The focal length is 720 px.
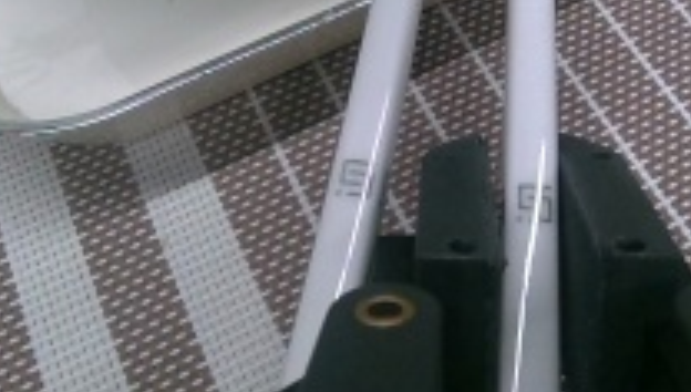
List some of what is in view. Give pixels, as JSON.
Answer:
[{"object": "chopsticks", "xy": [403, 71]}]

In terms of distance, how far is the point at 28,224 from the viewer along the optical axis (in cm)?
12.6

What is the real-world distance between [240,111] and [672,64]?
3.03 inches

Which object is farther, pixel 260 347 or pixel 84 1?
pixel 84 1

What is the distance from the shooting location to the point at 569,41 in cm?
12.6

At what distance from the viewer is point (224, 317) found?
0.376 feet

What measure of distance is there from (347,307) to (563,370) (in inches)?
1.08

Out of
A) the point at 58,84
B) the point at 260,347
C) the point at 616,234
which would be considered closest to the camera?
the point at 616,234

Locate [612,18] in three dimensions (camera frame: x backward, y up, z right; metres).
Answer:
(-0.126, 0.033, 0.049)

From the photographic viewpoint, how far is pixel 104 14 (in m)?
0.14

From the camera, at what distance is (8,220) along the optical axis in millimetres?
126

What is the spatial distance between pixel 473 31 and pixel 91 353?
8.3 cm

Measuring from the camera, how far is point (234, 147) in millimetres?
126

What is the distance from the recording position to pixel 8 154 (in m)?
0.13

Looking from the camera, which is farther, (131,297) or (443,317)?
(131,297)

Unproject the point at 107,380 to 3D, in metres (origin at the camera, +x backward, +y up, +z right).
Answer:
(-0.114, -0.027, -0.035)

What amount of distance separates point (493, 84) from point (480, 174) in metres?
0.04

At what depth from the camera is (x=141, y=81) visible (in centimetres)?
13.1
